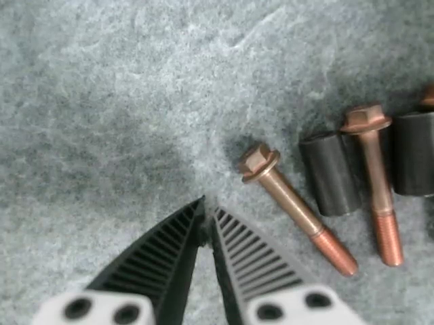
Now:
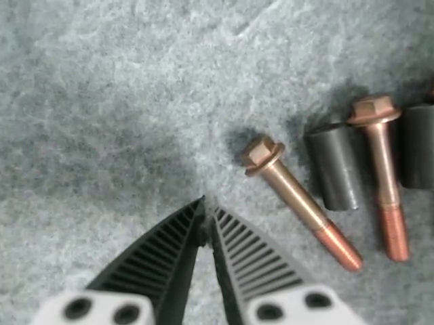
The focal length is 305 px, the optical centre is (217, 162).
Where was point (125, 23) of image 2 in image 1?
[125, 35]
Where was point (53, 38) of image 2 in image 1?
[56, 51]
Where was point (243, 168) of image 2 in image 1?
[240, 175]
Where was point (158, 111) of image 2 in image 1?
[157, 120]
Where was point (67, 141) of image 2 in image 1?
[69, 150]
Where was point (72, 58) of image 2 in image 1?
[75, 69]
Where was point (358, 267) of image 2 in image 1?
[353, 271]
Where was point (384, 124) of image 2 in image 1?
[376, 132]
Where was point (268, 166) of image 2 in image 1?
[264, 174]
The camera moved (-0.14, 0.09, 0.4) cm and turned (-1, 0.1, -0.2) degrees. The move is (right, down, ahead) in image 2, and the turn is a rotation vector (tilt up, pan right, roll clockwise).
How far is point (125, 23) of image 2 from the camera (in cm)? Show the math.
Match in image 1: (125, 35)
Lens distortion: small
Without the rotation = (125, 35) rotated by (1, -0.1, 0.2) degrees = (124, 28)
Parallax in y = 28 - 23 = 5 px, too small to triangulate
Depth by eye ≈ 13.4 cm
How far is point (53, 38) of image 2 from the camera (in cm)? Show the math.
Match in image 1: (56, 51)
Lens distortion: small
Without the rotation = (56, 51) rotated by (1, -0.1, 0.2) degrees = (55, 44)
Parallax in y = 44 - 38 = 6 px, too small to triangulate
Depth by eye ≈ 13.6 cm
